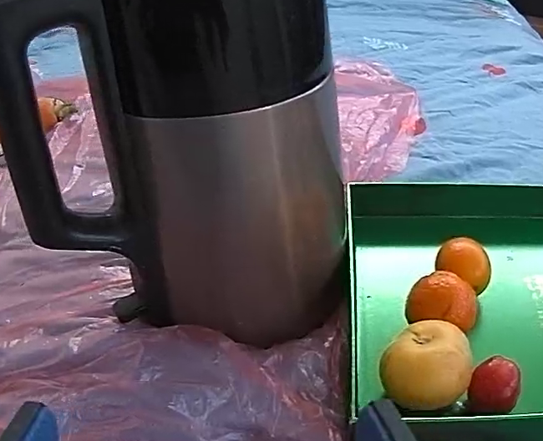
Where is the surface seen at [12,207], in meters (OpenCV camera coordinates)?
(-0.255, -0.017, 0.466)

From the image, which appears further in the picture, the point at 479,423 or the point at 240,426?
the point at 240,426

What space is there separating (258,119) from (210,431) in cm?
16.1

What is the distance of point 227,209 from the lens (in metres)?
0.270

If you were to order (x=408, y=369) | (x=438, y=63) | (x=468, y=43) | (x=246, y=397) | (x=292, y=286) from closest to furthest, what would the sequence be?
(x=408, y=369) → (x=246, y=397) → (x=292, y=286) → (x=438, y=63) → (x=468, y=43)

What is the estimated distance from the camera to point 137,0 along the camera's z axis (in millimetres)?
211

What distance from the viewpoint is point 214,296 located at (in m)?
0.303

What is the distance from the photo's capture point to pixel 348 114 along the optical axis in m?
0.579

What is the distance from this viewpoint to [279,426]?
0.255m

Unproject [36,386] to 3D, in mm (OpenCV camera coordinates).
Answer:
(-147, 103, 287)

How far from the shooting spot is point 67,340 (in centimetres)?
31.4

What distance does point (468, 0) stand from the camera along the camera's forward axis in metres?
1.197

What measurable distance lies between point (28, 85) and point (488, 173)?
404 millimetres

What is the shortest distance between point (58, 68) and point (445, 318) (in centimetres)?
87.8

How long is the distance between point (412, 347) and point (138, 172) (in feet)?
0.567

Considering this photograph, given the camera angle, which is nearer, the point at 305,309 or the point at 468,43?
the point at 305,309

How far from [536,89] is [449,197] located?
16.22 inches

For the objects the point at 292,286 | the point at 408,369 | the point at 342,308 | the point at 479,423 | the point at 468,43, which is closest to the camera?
the point at 479,423

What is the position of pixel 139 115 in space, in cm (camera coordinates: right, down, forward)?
(-6.5, -5.3, 24.9)

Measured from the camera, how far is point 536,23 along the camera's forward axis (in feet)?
4.626

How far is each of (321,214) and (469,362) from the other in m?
0.119

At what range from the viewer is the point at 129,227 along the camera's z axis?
0.961ft

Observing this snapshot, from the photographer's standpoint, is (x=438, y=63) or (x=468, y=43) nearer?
(x=438, y=63)
